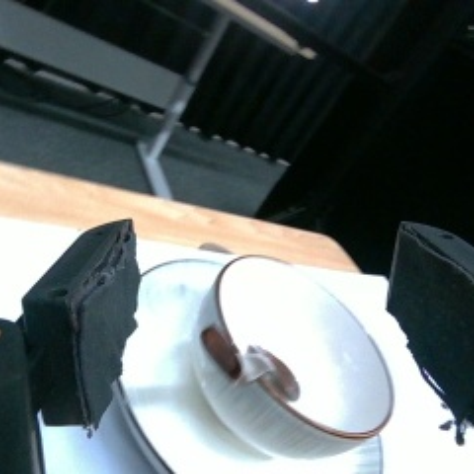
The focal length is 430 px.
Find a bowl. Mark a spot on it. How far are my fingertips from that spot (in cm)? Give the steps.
Where the fingertips would meet: pixel (264, 262), depth ≈ 11.2 cm
Bowl: pixel (301, 372), depth ≈ 25.6 cm
Forward = object depth − fingertip depth = 25.6 − 11.2 = 14.4 cm
Right of the fingertips ≈ 3.6 cm
Down from the fingertips ≈ 7.5 cm
Distance = √(forward² + right² + down²) = √(14.4² + 3.6² + 7.5²) = 16.6 cm
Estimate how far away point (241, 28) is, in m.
2.129
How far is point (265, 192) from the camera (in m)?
2.354
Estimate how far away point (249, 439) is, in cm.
19.5
